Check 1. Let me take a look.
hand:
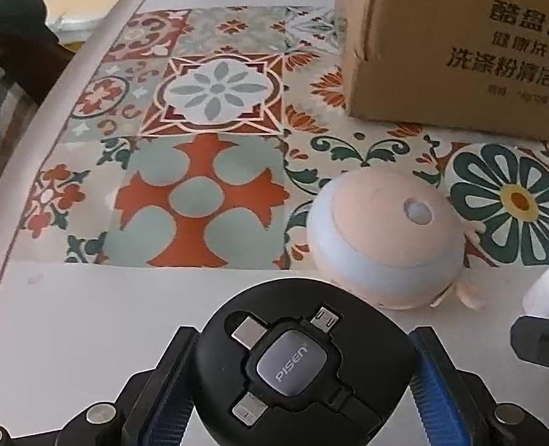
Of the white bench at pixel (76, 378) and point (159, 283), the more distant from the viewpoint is point (159, 283).
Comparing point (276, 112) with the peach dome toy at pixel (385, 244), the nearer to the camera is the peach dome toy at pixel (385, 244).
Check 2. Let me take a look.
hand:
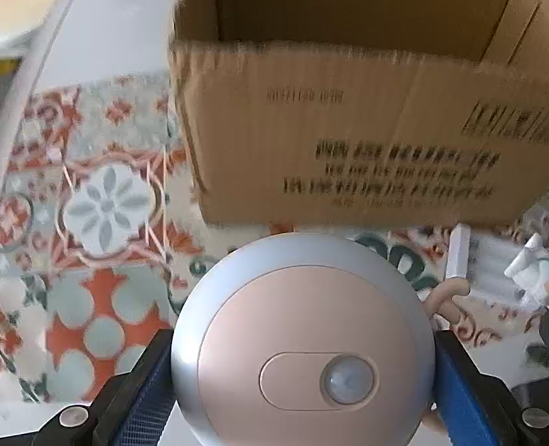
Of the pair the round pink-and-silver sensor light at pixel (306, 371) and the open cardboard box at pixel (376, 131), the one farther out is the open cardboard box.
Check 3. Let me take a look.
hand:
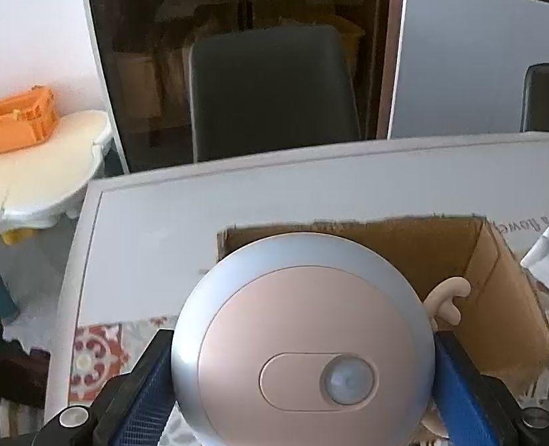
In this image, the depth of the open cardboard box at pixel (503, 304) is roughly 30.2 cm.
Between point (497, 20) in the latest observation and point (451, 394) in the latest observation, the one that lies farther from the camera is point (497, 20) in the latest observation.
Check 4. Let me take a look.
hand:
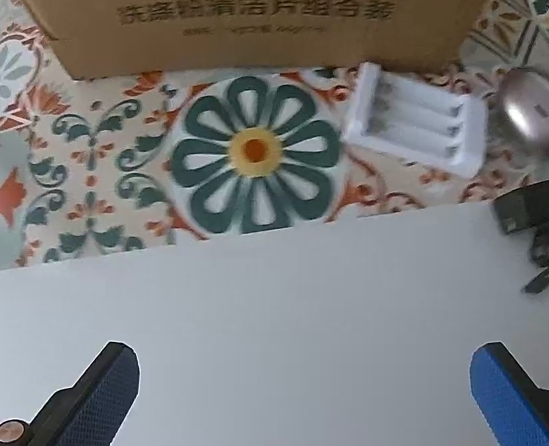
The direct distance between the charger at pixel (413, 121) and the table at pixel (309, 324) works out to 11.9 cm.
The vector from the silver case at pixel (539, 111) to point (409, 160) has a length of 8.3 cm.
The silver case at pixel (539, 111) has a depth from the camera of 18.6 cm.
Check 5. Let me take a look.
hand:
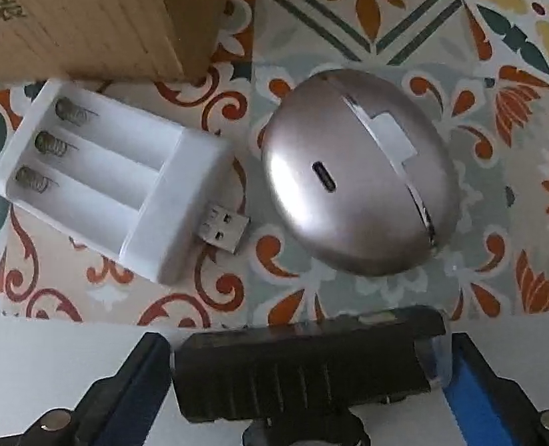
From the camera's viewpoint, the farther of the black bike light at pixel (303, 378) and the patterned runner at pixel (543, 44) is the patterned runner.
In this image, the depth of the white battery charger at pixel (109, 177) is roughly 12.5 cm.
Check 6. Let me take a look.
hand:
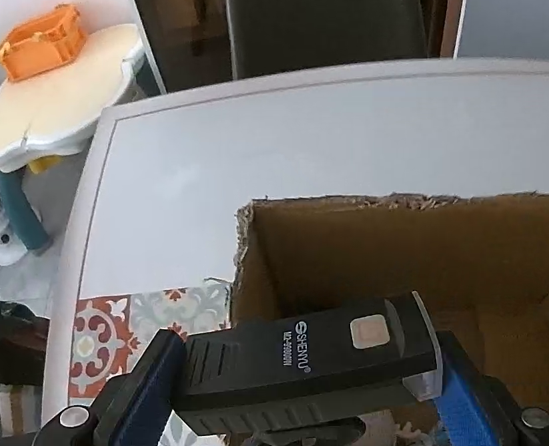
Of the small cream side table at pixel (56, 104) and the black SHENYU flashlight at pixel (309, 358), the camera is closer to the black SHENYU flashlight.
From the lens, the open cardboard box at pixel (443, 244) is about 22.3 cm away.
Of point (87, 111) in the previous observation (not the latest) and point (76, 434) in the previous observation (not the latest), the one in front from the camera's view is point (76, 434) in the previous observation (not the latest).
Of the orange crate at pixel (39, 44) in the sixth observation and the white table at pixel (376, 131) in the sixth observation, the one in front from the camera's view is the white table.
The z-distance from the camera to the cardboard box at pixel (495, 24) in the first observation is 17.4 cm.
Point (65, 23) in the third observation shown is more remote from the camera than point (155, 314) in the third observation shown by 75.7 cm.
